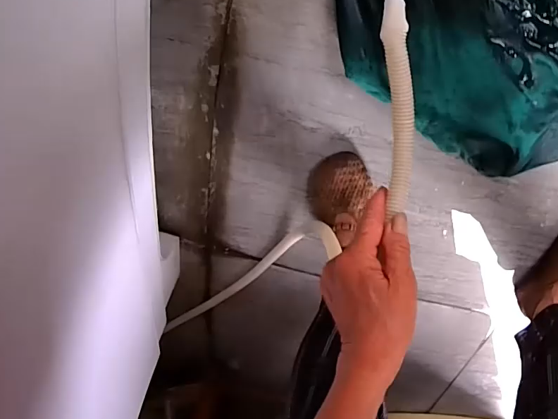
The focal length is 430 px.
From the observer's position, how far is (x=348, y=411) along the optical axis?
287 millimetres

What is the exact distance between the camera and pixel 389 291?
28.9cm

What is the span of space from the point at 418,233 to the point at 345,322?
1.340 ft

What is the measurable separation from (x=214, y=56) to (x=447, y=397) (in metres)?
0.914

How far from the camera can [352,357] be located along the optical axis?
0.296m

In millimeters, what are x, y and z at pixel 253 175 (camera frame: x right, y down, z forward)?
(-41, -52, 686)

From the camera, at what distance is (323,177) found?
0.624 meters

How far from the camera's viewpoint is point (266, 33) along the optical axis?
0.548 m

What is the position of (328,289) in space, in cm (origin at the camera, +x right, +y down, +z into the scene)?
(3.5, 5.9, 32.0)

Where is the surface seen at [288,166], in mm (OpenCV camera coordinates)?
(14, -64, 654)

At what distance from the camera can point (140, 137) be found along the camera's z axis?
51.3cm

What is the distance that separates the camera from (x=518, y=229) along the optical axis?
61.6 centimetres

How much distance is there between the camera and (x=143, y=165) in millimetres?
540

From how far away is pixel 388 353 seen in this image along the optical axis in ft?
0.932
